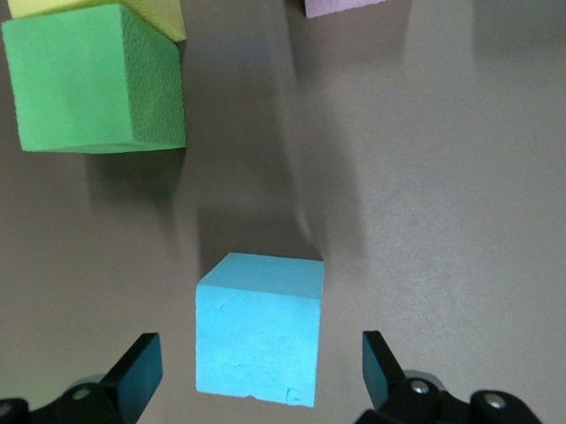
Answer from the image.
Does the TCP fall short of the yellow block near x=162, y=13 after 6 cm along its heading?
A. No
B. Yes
A.
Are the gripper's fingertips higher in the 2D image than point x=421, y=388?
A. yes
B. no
A.
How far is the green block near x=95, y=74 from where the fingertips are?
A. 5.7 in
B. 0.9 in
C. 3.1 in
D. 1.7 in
A.
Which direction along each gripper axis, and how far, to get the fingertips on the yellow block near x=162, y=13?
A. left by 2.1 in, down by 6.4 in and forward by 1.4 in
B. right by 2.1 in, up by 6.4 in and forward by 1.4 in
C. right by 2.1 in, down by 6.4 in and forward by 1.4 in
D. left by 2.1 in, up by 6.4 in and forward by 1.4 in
D.
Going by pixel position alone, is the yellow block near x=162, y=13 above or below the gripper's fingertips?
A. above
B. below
A.
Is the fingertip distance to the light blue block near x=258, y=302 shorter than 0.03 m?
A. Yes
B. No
A.
